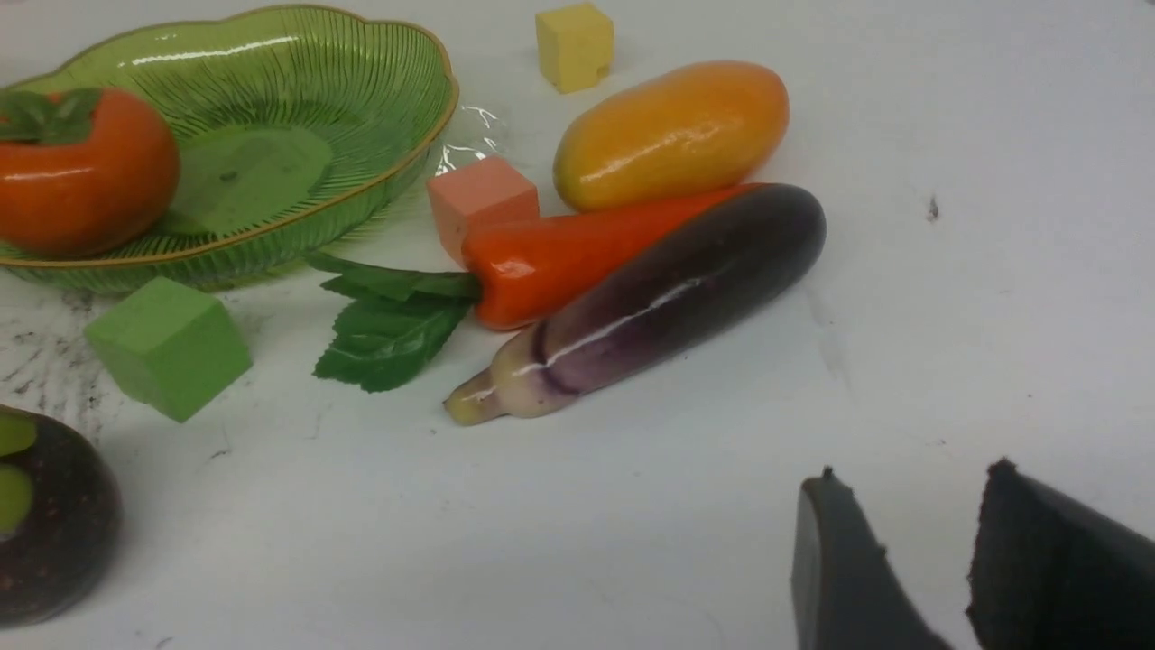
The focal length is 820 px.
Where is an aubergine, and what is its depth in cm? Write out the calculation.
Location: (716, 269)
Edges: (471, 425), (818, 203)
Size in the image = √((818 - 471)² + (425 - 203)²) = 412 px
Physical size ≈ 16.1 cm
Depth = focal length · physical size / size in the image = 820 · 16.1 / 412 = 32.0 cm
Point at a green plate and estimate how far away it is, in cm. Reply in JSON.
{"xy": [302, 91], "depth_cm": 48.3}
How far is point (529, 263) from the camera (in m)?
0.307
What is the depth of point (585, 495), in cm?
26.7
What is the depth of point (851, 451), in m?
0.274
